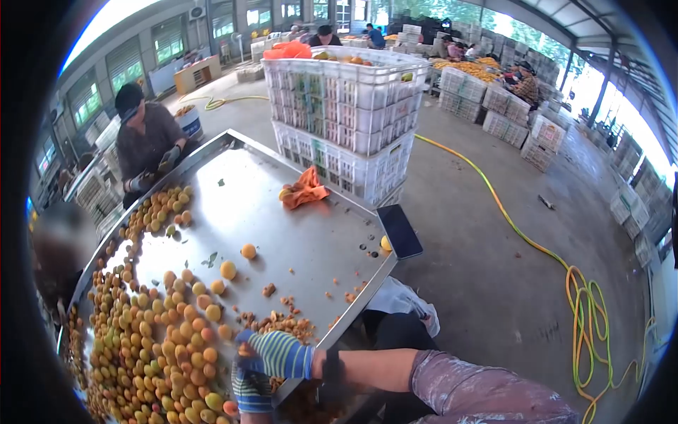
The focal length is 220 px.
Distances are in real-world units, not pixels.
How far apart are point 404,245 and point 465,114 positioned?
194.1cm

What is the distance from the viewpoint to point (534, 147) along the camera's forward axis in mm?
1302

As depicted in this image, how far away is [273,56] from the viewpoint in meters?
0.53

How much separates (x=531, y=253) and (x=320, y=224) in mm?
1079

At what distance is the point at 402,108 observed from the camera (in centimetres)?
58.3

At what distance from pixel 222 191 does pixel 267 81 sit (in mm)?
426

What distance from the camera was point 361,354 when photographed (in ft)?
1.03

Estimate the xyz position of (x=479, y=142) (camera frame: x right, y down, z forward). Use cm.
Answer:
(104.4, -68.5, 160.5)

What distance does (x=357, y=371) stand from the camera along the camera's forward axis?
0.978 feet

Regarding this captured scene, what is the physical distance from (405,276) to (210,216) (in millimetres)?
840

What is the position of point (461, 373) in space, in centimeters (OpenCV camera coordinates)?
(13.2, 19.7, 20.7)

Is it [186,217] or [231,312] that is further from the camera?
[186,217]

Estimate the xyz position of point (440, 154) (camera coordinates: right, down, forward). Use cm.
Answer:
(59.9, -49.1, 148.5)

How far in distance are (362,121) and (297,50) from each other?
409 millimetres

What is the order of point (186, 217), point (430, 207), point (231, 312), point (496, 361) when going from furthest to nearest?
point (430, 207), point (496, 361), point (186, 217), point (231, 312)

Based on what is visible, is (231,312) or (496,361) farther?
(496,361)

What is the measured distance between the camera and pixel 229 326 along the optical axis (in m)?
0.41

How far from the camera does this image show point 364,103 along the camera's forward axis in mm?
478

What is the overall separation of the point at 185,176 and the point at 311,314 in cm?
80.3

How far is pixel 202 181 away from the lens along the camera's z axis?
2.310 ft

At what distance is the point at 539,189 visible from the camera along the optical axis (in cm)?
120.0

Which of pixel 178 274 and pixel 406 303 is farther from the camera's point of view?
pixel 406 303

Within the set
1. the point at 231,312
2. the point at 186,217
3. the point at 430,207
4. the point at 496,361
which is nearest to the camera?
the point at 231,312
